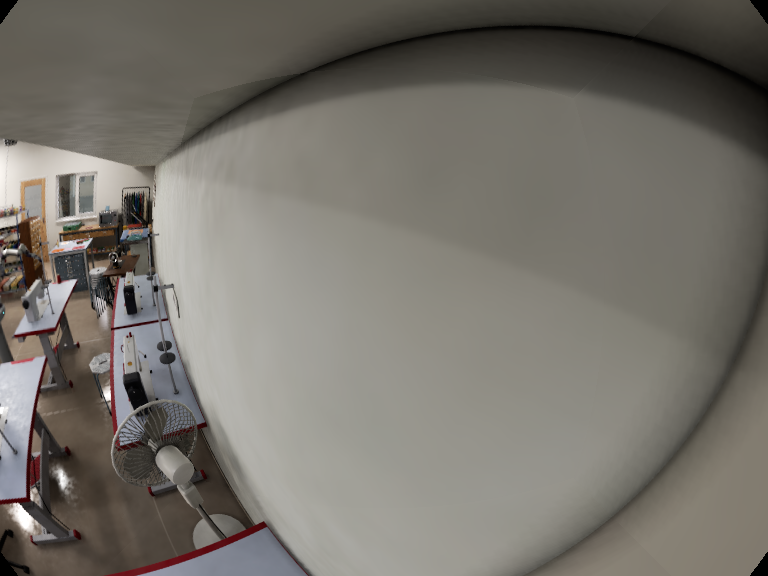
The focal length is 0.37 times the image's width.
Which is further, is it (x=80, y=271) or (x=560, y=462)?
(x=80, y=271)

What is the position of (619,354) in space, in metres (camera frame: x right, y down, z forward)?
(0.112, 0.032, 0.098)

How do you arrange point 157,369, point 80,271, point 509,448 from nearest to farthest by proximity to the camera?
point 509,448, point 157,369, point 80,271

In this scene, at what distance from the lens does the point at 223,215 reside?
0.43m

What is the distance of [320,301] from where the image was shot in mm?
248

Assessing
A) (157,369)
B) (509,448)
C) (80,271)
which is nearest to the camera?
(509,448)

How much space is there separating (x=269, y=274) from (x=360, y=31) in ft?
0.89

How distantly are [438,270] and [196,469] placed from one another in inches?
91.57

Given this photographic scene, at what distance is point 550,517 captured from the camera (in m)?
0.12

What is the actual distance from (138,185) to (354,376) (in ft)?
25.14

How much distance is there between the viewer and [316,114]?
0.735 feet

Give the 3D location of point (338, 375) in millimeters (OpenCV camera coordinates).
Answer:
(-41, 80, 245)

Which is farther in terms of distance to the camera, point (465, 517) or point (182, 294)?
point (182, 294)

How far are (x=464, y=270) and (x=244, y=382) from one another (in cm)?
47.6

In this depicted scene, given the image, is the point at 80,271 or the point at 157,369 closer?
the point at 157,369

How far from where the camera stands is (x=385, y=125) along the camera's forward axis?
0.17 m

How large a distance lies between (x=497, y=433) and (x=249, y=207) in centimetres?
37.7

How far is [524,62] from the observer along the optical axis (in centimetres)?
10.4

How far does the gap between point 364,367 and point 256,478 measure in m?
0.73

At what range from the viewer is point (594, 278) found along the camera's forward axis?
0.10 meters

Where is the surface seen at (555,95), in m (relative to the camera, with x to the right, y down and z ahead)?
(0.086, -0.097, 0.099)

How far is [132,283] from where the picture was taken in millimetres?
1764

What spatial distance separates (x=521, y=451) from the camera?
0.14 meters
